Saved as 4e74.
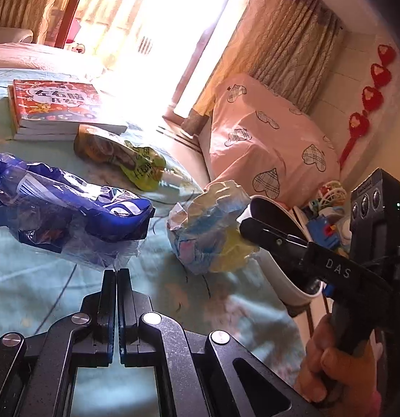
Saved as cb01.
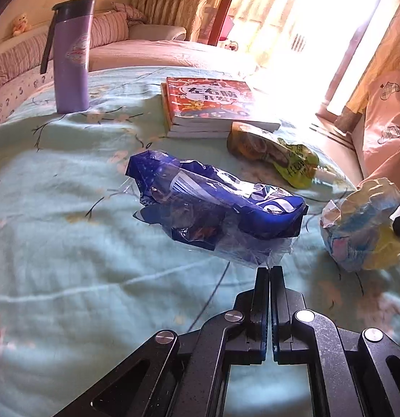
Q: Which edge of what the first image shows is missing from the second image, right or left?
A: Right
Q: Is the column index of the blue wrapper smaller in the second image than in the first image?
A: No
